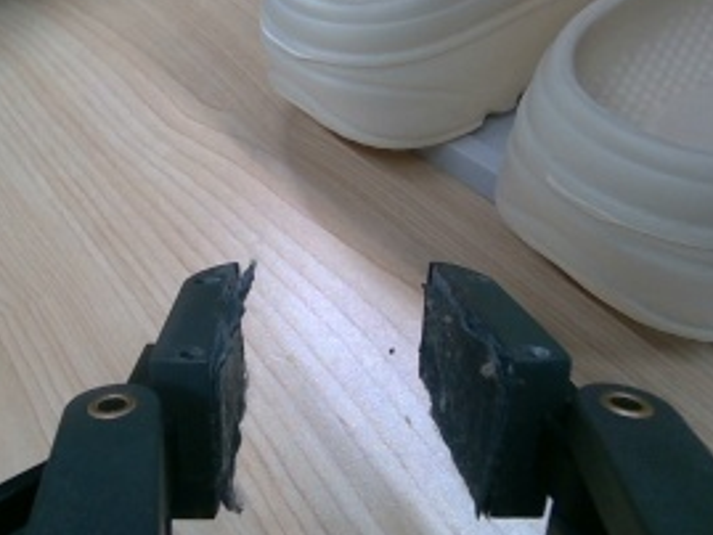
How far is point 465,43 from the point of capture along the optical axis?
0.567 ft

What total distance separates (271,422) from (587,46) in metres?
0.128

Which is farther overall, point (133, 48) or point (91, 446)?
point (133, 48)

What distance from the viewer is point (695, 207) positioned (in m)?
0.123

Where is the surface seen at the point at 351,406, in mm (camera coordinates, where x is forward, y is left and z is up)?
(163, 2, -39)

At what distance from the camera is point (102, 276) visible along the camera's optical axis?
19.4 centimetres

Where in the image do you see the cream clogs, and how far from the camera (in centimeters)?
(573,109), 13.3 centimeters

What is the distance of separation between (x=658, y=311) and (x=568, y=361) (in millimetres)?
78

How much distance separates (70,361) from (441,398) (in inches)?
5.14

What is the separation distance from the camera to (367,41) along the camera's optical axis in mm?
165

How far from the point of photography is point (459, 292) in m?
0.094

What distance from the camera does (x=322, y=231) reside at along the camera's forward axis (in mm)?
199

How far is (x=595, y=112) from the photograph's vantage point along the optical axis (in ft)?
0.423

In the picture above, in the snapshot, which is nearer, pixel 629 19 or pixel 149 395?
pixel 149 395

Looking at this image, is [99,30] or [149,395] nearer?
[149,395]

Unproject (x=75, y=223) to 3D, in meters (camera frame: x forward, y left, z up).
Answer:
(0.209, 0.107, 0.017)

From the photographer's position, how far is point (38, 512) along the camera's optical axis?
0.165ft

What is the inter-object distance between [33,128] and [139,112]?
5.0 cm
